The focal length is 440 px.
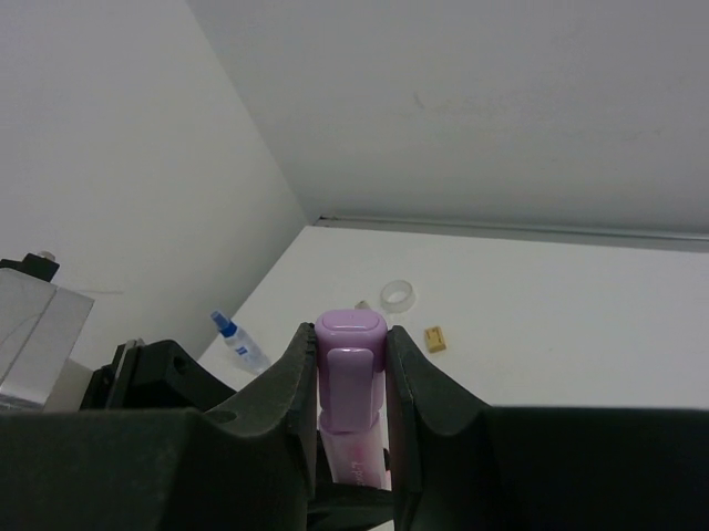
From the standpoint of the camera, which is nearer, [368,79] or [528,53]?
[528,53]

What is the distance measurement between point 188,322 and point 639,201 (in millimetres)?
771

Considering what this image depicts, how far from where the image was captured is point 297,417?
8.1 cm

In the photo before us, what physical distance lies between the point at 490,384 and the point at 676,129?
14.90 inches

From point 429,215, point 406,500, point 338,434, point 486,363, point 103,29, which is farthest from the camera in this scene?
point 429,215

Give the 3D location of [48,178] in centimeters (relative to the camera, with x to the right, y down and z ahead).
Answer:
(-44.2, -12.7, 61.0)

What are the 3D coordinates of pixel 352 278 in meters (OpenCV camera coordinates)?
(-0.012, 0.016, 0.738)

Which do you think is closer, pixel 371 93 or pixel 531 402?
pixel 531 402

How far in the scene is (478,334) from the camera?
567 mm

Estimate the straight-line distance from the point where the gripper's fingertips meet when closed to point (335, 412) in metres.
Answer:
0.029

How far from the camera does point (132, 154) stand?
701 millimetres

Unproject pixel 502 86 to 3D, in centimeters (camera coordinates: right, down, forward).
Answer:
(19.3, -24.6, 58.7)

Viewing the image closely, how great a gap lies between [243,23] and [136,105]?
22.3 centimetres

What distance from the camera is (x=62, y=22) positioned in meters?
0.602

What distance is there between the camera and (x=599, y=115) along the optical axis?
55.0cm

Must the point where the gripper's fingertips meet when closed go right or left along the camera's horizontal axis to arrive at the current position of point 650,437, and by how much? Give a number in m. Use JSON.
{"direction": "right", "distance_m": 0.024}

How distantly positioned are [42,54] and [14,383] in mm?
689

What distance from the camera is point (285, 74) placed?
76.2cm

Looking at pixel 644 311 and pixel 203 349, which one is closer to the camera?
pixel 644 311

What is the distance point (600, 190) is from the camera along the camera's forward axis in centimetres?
62.0

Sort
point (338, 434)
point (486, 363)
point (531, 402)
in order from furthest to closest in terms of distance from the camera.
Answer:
point (486, 363) > point (531, 402) > point (338, 434)

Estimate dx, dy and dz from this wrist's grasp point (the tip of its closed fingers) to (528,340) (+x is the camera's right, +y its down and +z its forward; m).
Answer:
(0.210, 0.065, 0.386)

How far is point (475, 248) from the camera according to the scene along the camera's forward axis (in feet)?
2.243

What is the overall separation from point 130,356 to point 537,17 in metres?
0.561

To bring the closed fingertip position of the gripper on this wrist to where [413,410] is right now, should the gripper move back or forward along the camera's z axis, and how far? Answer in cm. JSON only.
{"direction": "back", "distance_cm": 7.1}

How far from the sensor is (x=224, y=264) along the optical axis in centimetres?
87.2

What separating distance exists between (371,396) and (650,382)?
1.406ft
